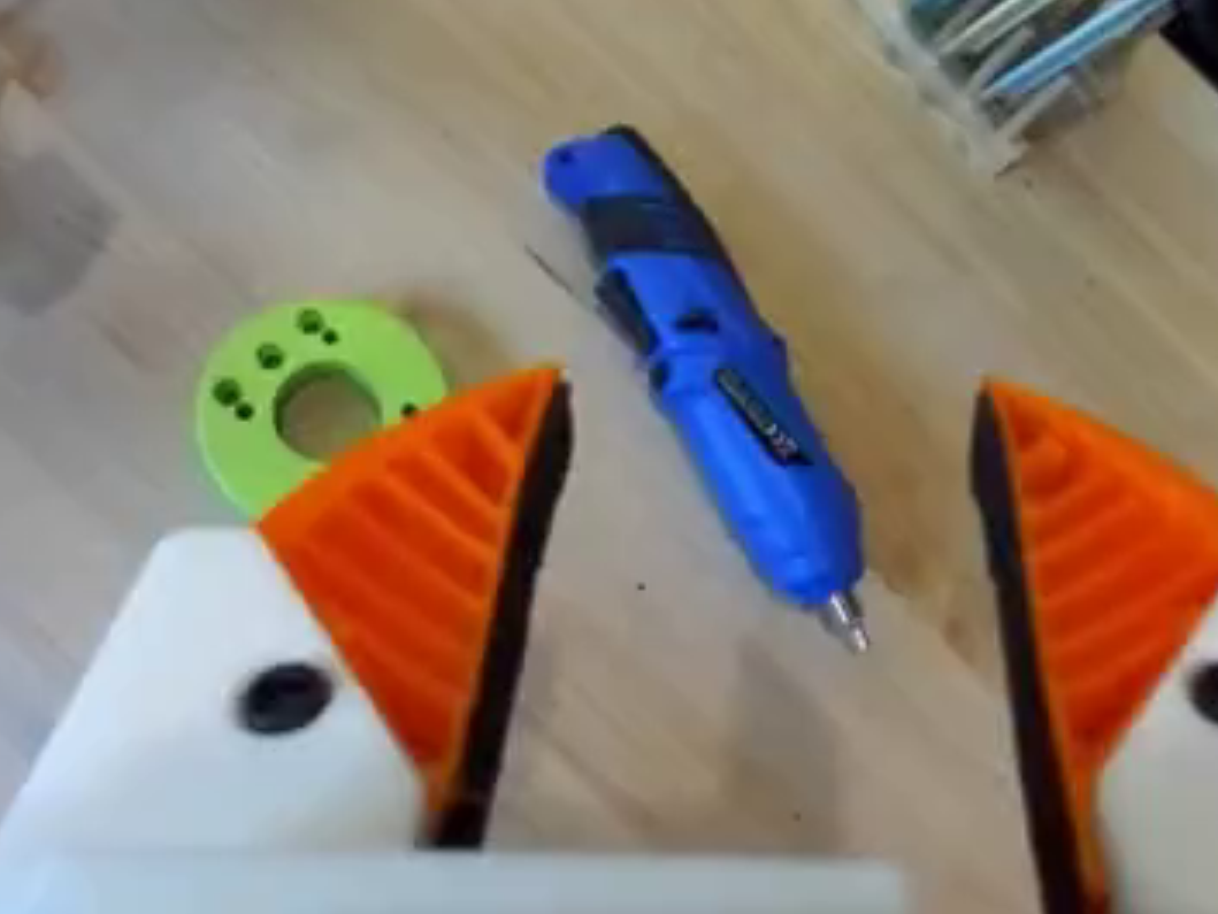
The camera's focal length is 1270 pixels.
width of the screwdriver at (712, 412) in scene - 0.051m
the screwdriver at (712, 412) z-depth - 0.469m
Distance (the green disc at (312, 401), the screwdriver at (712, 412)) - 0.149m
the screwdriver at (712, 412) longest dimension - 0.219m
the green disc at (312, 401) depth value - 0.470m
